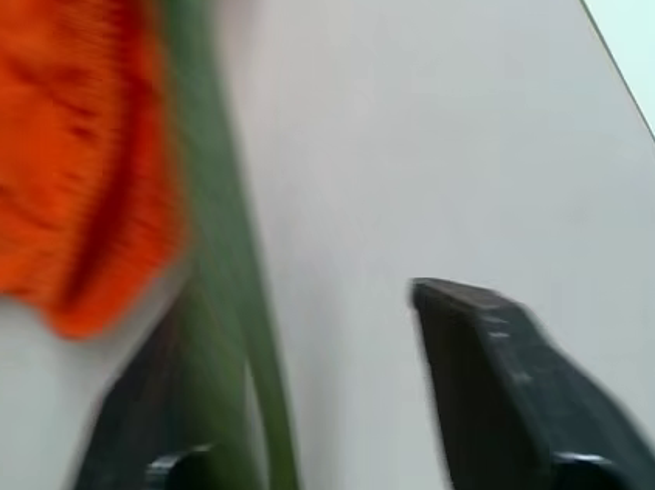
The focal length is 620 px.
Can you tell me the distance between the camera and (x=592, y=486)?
6.2 centimetres

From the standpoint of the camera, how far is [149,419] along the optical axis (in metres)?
0.065

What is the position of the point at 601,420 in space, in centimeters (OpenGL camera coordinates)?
(2.8, -1.8, -6.5)

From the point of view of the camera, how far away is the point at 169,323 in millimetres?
79

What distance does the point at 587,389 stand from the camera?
0.068 meters

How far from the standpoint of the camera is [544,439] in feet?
0.203

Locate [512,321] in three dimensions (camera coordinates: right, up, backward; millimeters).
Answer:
(23, -9, -76)

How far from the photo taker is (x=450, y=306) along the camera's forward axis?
0.083 metres

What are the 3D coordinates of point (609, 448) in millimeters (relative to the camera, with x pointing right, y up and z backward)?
(28, -20, -62)

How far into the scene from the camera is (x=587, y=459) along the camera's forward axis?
61mm

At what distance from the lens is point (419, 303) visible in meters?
0.095

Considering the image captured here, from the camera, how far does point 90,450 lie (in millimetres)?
62
